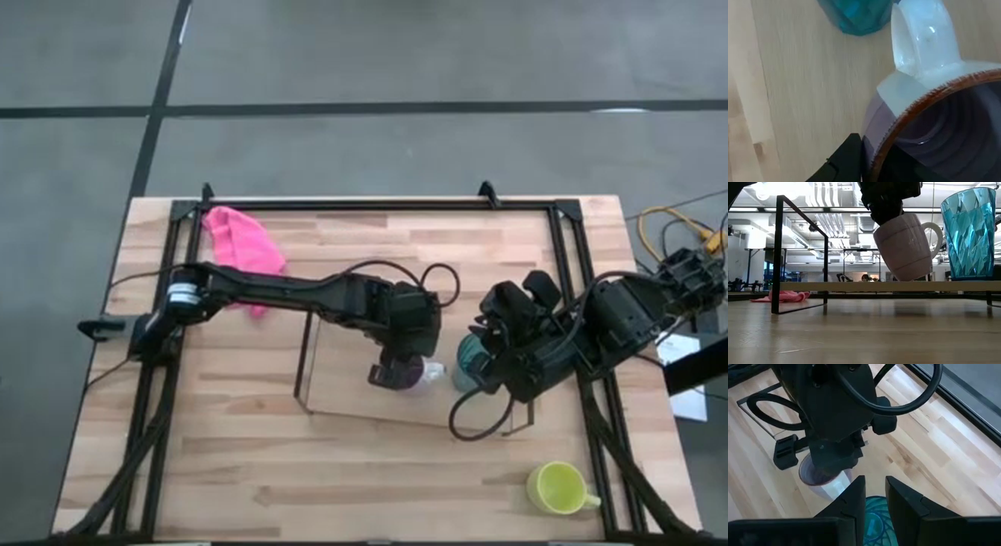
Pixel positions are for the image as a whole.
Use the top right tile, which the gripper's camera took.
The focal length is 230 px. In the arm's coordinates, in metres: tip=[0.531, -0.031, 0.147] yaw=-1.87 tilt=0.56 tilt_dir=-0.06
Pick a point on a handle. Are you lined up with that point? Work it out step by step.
Handle: at (923, 32)
Spot straight below the gripper: (873, 145)
Offset right in the image ≈ 0.026 m
Offset up in the image ≈ 0.042 m
Image right, in the arm's axes = (cos(yaw), sin(yaw)) = (cos(-1.87), sin(-1.87)) = (-0.295, -0.956)
Image up, in the arm's axes = (-sin(yaw), cos(yaw)) = (0.956, -0.295)
Move = offset right × image right + offset up × image up = 0.026 × (-0.295, -0.956) + 0.042 × (0.956, -0.295) = (0.032, -0.037) m
Target = tip + move = (0.531, -0.031) + (0.032, -0.037) = (0.563, -0.068) m
Distance to move = √(0.032² + (-0.037)²) = 0.049 m
Lined up (within 0.02 m)? 0.049 ≥ 0.02, so no
